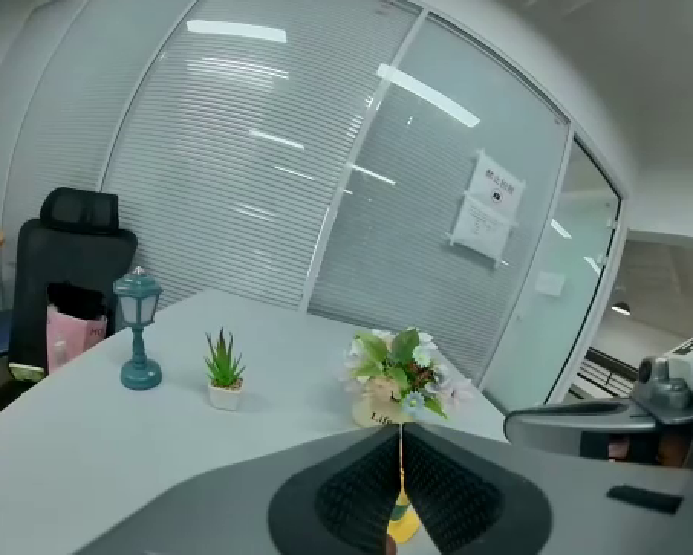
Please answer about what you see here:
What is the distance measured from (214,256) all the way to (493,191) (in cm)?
130.3

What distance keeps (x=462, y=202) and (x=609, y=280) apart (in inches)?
68.46

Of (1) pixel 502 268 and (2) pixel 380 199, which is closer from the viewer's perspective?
(2) pixel 380 199

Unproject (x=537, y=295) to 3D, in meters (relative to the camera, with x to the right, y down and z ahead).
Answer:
(1.239, 0.082, 1.189)

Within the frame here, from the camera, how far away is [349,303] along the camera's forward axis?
1.017 metres

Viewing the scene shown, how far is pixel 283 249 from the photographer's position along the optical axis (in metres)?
0.958

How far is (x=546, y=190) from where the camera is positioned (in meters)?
1.026

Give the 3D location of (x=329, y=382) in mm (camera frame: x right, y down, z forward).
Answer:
(-45, 238, 499)

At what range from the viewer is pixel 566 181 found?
109.8 centimetres

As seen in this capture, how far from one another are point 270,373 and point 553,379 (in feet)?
7.118

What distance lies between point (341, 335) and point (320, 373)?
0.297 meters

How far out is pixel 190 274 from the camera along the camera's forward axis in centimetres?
92.8

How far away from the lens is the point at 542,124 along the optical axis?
0.972m

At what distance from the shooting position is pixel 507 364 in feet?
4.048

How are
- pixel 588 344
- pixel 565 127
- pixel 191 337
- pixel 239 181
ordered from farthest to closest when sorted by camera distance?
pixel 588 344 > pixel 565 127 > pixel 239 181 > pixel 191 337

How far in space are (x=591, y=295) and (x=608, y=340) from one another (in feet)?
4.754

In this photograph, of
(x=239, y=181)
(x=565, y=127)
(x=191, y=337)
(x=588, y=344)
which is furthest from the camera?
(x=588, y=344)

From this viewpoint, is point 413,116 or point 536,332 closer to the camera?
point 413,116

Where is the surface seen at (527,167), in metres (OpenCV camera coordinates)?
(0.949, -0.660, 1.000)

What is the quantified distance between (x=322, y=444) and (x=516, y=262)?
54.26 inches

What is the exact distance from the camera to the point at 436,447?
0.221ft

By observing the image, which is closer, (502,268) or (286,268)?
(286,268)

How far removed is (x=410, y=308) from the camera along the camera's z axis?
1.049 m
